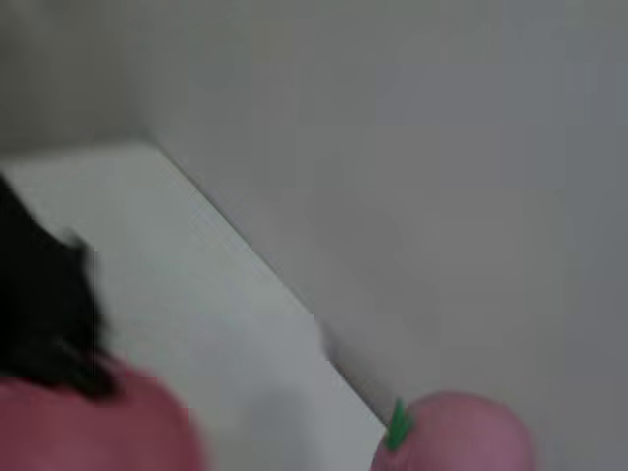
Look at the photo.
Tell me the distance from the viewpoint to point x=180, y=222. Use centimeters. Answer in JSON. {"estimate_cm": 66.8}
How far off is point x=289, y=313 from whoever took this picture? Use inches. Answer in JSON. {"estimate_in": 24.0}
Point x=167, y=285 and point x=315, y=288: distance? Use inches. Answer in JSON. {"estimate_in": 5.8}
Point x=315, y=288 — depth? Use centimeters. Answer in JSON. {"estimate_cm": 60.5}
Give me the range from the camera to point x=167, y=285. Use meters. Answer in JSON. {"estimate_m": 0.586}
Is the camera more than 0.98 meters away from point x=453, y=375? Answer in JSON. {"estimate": false}
